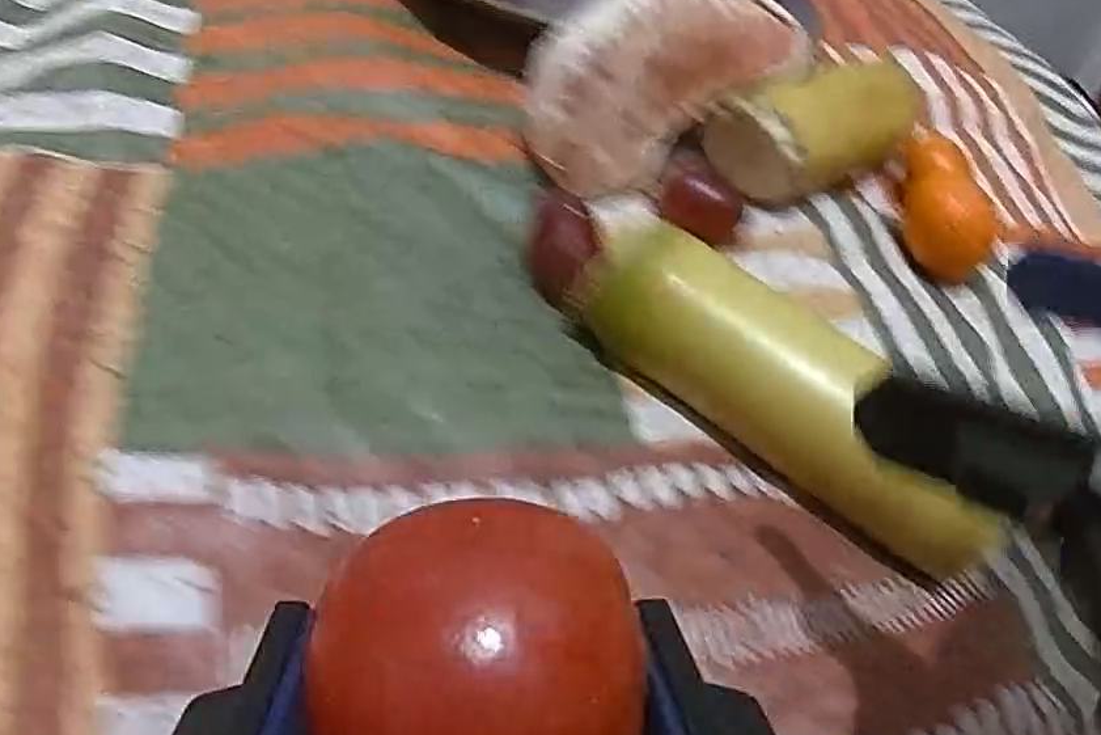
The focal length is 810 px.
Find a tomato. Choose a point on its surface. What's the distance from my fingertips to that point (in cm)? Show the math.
Where the fingertips would meet: pixel (475, 627), depth ≈ 13.1 cm
Tomato: pixel (477, 658), depth ≈ 8.8 cm
Forward = object depth − fingertip depth = 8.8 − 13.1 = -4.3 cm
Right of the fingertips ≈ 0.0 cm
Down from the fingertips ≈ -0.8 cm
Straight-line distance = √(forward² + right² + down²) = √((-4.3)² + 0.0² + (-0.8)²) = 4.4 cm
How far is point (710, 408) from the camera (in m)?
0.173
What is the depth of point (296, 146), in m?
0.209
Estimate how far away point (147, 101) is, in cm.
21.1
